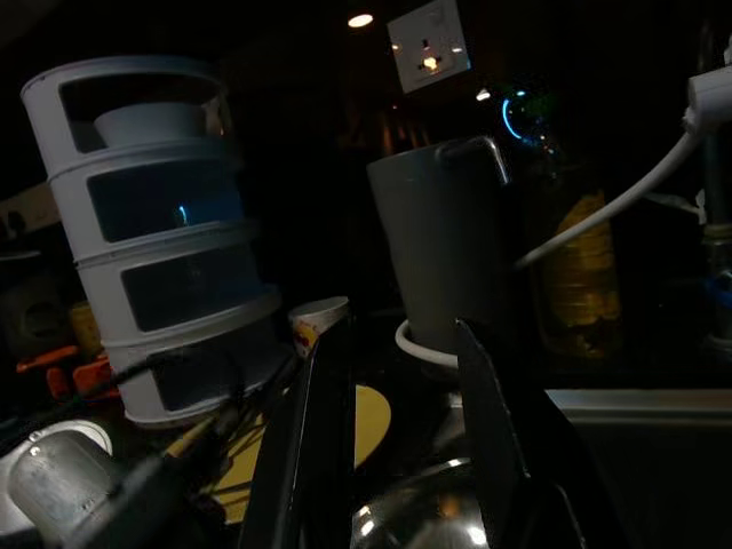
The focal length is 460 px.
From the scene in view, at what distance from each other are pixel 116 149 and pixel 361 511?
43.7 centimetres

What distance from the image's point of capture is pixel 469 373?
97 mm

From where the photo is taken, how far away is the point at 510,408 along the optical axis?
0.07 meters

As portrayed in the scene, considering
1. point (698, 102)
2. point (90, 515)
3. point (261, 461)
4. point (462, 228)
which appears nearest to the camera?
point (261, 461)

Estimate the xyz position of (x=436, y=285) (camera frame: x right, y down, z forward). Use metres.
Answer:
(0.069, 0.022, 0.457)

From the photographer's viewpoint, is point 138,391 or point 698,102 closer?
point 698,102

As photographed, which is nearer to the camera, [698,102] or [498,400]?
[498,400]

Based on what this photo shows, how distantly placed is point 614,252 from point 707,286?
0.08m

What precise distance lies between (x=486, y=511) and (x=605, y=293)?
42.6 centimetres

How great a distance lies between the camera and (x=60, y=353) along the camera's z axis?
0.74 metres

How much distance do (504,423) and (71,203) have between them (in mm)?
568

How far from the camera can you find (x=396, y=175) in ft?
1.48

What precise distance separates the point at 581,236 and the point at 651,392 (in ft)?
0.49

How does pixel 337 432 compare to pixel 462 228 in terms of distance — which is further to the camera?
pixel 462 228

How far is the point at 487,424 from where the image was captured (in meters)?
0.08

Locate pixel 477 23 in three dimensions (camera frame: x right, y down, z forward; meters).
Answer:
(0.118, -0.253, 0.488)

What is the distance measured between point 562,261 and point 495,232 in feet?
0.24

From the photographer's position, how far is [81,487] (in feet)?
0.64

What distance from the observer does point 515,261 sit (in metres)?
0.48

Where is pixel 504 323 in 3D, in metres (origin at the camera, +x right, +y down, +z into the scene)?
(0.139, 0.060, 0.463)

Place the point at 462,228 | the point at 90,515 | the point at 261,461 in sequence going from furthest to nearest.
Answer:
the point at 462,228, the point at 90,515, the point at 261,461

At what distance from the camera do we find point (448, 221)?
0.44m

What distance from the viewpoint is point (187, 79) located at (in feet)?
1.78
